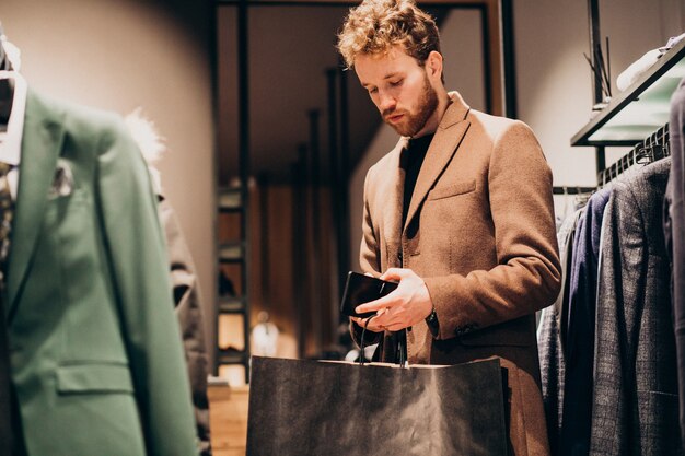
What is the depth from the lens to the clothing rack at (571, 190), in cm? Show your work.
Edge pixels: (552, 190), (595, 190)
Actual size across the line of sight ≈ 13.6 cm
Size in the image = 595 - 552 = 43 px
Focal length ≈ 940 px
Distance = focal length · actual size / size in the image = 940 · 13.6 / 43 = 297.3 cm
